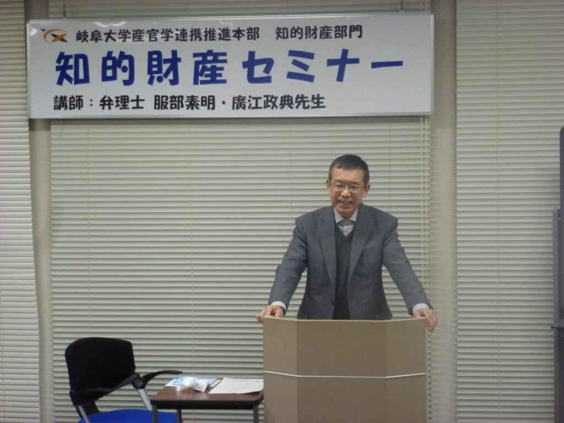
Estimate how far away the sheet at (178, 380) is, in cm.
505.0
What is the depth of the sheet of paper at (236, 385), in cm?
495.1
